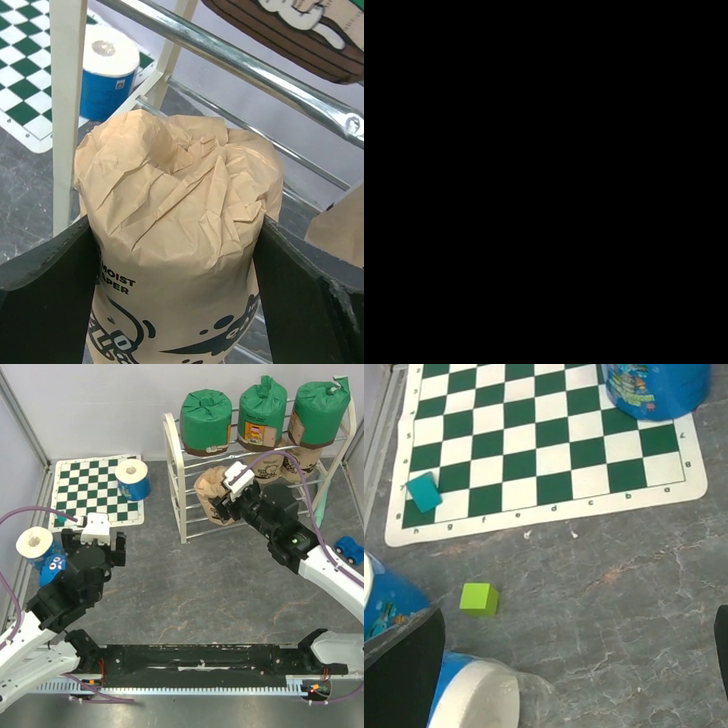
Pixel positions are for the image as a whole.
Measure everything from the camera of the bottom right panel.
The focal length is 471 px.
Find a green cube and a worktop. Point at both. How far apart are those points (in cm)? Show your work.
Green cube: at (479, 598), depth ≈ 41.4 cm
Worktop: at (683, 625), depth ≈ 39.3 cm
Difference across the image ≈ 17.6 cm
Depth difference = 41.4 − 39.3 = 2.1 cm
Distance = √(difference across the image² + depth difference²) = √(17.6² + 2.1²) = 17.7 cm
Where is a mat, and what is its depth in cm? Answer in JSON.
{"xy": [542, 430], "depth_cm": 51.5}
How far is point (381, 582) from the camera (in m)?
0.364
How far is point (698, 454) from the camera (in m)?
0.463
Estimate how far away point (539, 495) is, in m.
0.478
